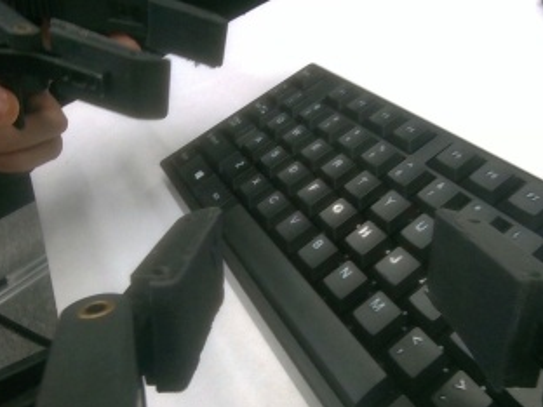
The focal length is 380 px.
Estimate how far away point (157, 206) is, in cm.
24.0
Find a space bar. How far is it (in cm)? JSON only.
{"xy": [355, 376], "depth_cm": 12.9}
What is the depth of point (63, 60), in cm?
12.9
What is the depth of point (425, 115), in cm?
23.3
